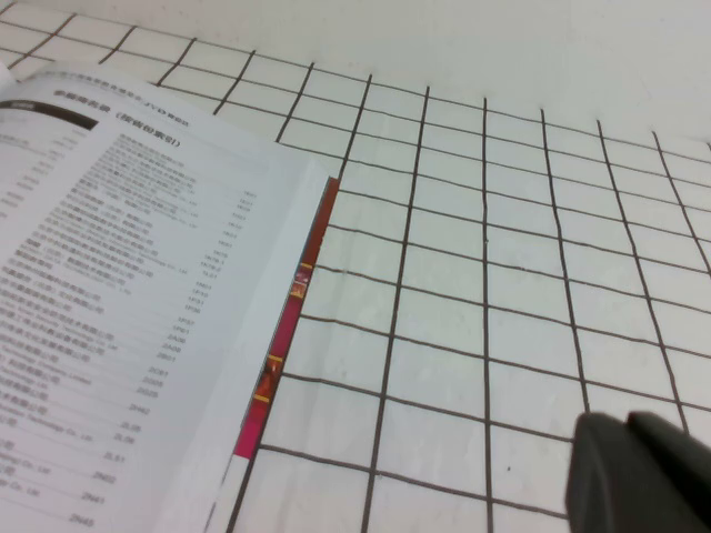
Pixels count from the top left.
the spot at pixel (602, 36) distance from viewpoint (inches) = 20.4
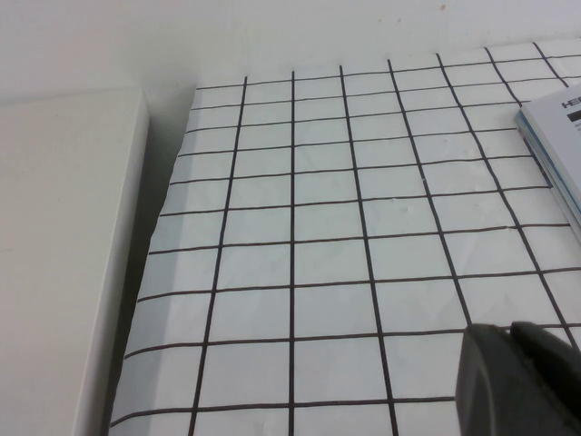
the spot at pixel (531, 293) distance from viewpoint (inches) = 13.0
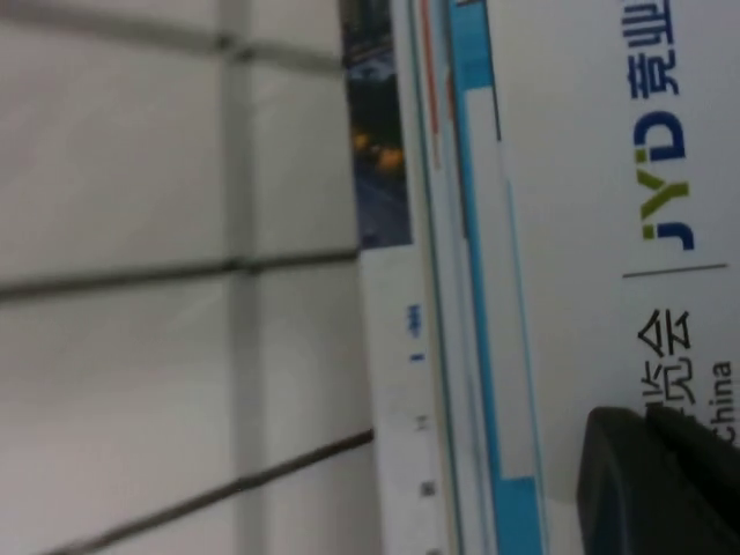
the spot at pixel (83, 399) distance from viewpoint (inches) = 5.8
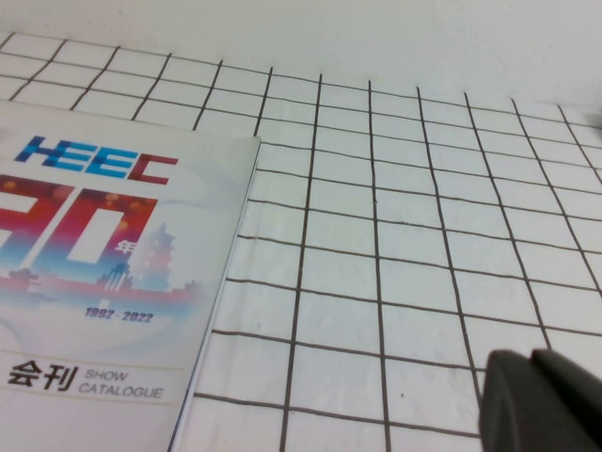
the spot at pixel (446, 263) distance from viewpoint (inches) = 14.7
